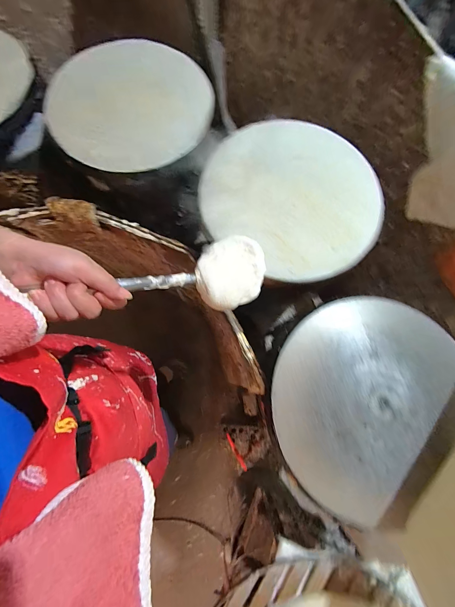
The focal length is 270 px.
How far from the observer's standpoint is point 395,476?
45.2 centimetres

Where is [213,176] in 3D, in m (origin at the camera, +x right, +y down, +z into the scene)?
(-0.030, -0.269, 0.577)

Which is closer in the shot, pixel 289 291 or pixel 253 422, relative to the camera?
pixel 289 291

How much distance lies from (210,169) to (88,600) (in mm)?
624

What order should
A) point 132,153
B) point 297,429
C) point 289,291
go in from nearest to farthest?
point 297,429 → point 132,153 → point 289,291

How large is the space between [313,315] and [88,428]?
1.335 ft

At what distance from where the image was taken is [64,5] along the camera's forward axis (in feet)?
3.925

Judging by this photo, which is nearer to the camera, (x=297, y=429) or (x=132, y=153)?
(x=297, y=429)

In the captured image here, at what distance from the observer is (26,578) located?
0.438 ft

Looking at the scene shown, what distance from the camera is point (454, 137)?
1.737 ft

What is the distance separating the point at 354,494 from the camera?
1.481 feet

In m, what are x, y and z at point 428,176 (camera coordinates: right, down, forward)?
(0.437, -0.276, 0.592)

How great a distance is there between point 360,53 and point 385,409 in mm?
797

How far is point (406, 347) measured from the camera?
500 millimetres

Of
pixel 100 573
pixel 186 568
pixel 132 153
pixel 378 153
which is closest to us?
pixel 100 573

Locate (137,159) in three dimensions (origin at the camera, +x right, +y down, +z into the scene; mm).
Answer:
(-203, -324, 613)

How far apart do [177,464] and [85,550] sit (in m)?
1.259

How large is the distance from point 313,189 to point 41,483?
638 mm

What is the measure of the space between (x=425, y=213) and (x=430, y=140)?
167mm

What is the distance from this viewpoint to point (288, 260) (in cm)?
54.6

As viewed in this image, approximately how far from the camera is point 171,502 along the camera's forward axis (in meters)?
1.217

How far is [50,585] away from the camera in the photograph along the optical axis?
0.146 meters

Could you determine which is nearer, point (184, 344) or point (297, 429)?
point (297, 429)
